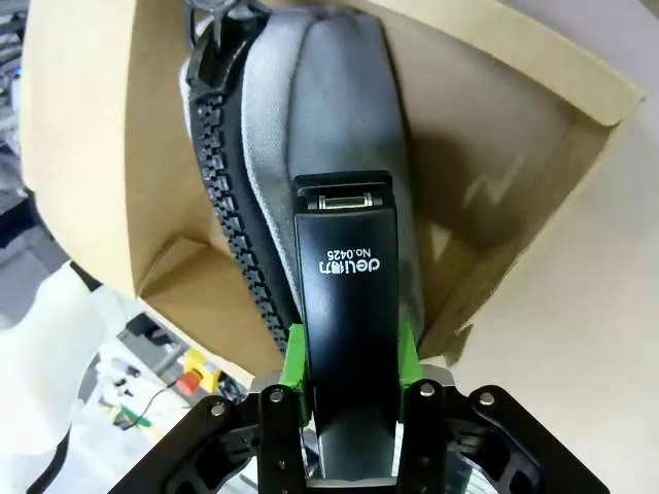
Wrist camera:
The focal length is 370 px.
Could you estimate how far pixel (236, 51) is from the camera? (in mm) Relative to the camera, pixel (236, 51) sits at a depth of 116 millimetres.
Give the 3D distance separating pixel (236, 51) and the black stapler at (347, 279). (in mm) The real-world distance between pixel (236, 51) and the black stapler at (347, 279) is approximately 88 millimetres.
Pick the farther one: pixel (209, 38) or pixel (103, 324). Comparing how far pixel (209, 38) and pixel (103, 324) are from the camera, the farther is pixel (103, 324).
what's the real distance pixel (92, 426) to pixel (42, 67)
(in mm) The estimated distance from pixel (42, 67) to pixel (92, 426) is 827 millimetres.
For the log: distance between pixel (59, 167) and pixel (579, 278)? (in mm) Pixel (59, 167) and pixel (579, 278) are 345 millimetres apart.
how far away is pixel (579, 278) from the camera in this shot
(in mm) Pixel (579, 278) appears at a camera distance of 181 millimetres.
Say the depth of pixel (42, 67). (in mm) In this image, the depth of pixel (42, 67) is roughly 178 millimetres.
